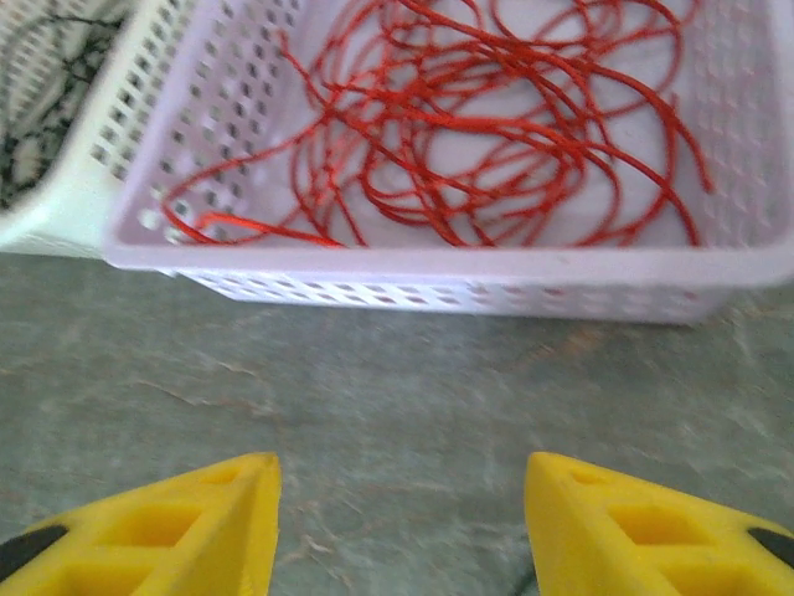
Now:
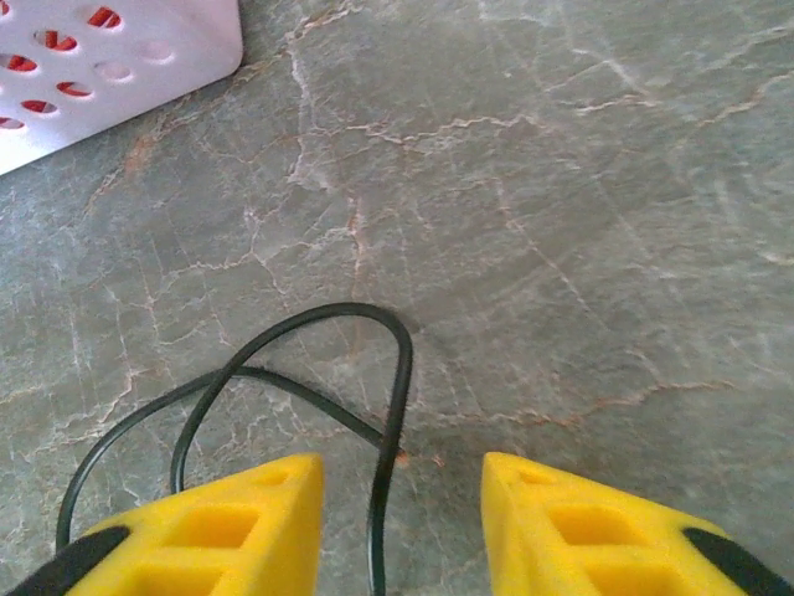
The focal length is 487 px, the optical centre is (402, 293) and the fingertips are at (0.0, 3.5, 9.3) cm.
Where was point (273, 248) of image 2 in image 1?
[708, 462]
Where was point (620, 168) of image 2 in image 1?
out of view
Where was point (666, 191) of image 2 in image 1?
out of view
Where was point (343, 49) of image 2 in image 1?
[787, 340]
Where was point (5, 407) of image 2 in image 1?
[404, 493]
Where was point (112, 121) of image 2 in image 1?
[564, 314]
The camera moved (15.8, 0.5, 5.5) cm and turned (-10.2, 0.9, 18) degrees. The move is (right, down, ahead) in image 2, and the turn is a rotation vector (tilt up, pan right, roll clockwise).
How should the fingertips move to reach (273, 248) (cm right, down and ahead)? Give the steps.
In image 1: (708, 462)
Lens distortion: small
Without the rotation = (708, 462) rotated by (10.2, -0.9, -18) degrees = (712, 274)
Shift in x = 712 - 273 = 439 px
Pixels from centre = 712 - 402 = 310 px
Depth = (focal length * move right - pixels from centre * move ahead) / shift = (487 * 15.8 - 310 * 5.5) / 439 = (7694.6 - 1705) / 439 = 5989.6 / 439 = 13.6 cm
Right of the camera = (x - centre x) * depth / focal length = (273 - 402) * 13.6 / 487 = -3.6 cm
Down from the camera = (y - centre y) * depth / focal length = (248 - 293) * 13.6 / 487 = -1.3 cm
From the fingertips = (right, down, depth) - fingertips = (-3.6, -1.3, 13.6) - (0.0, 3.5, 9.3) = (-3.6, -4.8, 4.3) cm
Is that point where the fingertips would close? no
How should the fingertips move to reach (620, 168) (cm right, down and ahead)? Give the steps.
In image 1: out of view, so can't triangulate
Depth: about 10.5 cm
Right of the camera = (x - centre x) * depth / focal length = (620 - 402) * 10.5 / 487 = 4.7 cm
Down from the camera = (y - centre y) * depth / focal length = (168 - 293) * 10.5 / 487 = -2.7 cm
From the fingertips = (right, down, depth) - fingertips = (4.7, -2.7, 10.5) - (0.0, 3.5, 9.3) = (4.7, -6.2, 1.2) cm
Is that point where the fingertips would close? no
